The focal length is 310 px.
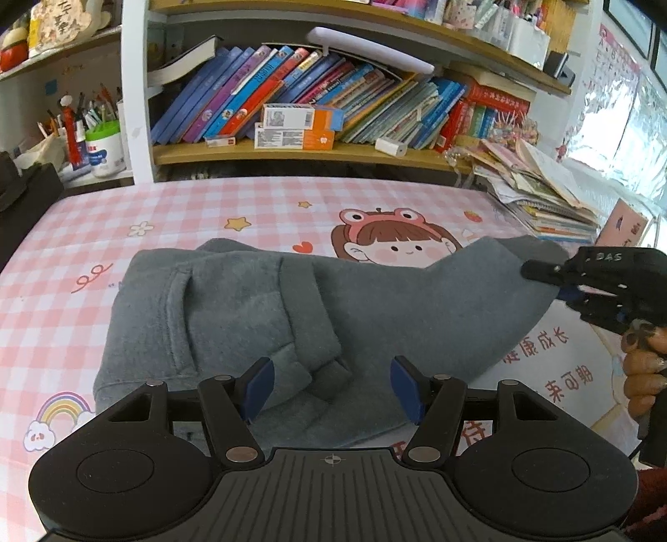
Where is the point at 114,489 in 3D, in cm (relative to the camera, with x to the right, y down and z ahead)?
(-4.3, 3.9, 4.0)

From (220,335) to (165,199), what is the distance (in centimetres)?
34.6

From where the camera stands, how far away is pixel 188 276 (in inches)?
8.45

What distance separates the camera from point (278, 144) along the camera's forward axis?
510 mm

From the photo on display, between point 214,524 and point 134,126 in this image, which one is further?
point 134,126

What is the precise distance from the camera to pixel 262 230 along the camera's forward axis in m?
0.390

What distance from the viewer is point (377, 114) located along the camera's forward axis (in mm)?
559

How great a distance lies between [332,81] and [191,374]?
54.9 cm

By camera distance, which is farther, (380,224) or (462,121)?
(462,121)

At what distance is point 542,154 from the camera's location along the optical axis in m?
0.565

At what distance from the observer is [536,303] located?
232 millimetres

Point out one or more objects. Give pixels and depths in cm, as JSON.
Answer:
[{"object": "pen holder", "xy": [102, 146], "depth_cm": 42.4}, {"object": "pink checked table mat", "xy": [84, 234], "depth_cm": 34.0}, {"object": "bookshelf", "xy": [292, 152], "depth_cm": 51.9}, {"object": "grey fleece garment", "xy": [259, 317], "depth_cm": 21.0}]

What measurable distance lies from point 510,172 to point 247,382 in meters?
0.610

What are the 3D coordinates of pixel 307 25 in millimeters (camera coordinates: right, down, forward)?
(-54, -528, 459)

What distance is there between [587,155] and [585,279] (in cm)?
139.6

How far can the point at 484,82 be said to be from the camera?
20.91 inches

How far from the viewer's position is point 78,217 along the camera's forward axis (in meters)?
0.368

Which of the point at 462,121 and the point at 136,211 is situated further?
the point at 462,121
